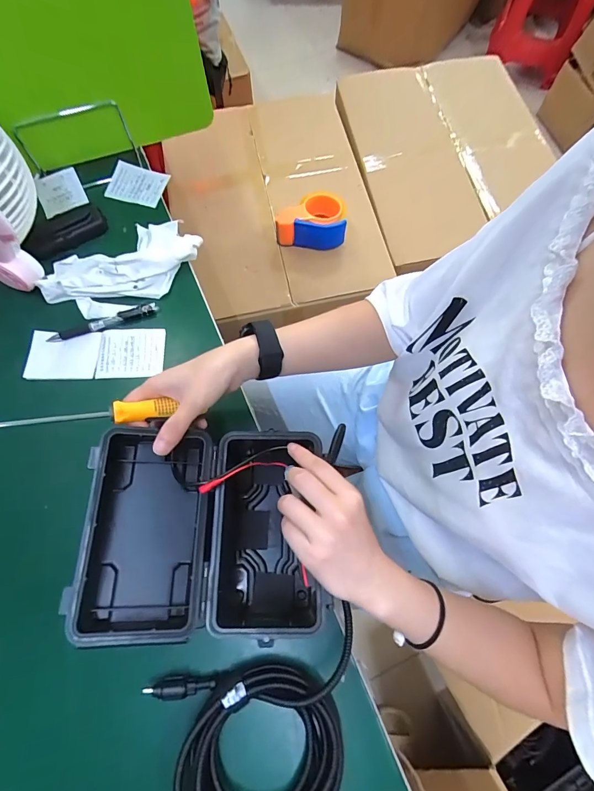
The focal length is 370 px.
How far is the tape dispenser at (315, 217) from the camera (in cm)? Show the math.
Opposite edges: (275, 221), (347, 221)
Physical size ~ 14.9 cm
Apparent size = 347 - 275 = 72 px
Distance = focal length * physical size / apparent size = 370 * 14.9 / 72 = 76.6 cm
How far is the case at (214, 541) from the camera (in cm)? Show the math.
Opposite edges: (60, 599), (322, 599)
Physical size ~ 25.5 cm
Apparent size = 322 - 60 = 262 px
Distance = focal length * physical size / apparent size = 370 * 25.5 / 262 = 36.0 cm
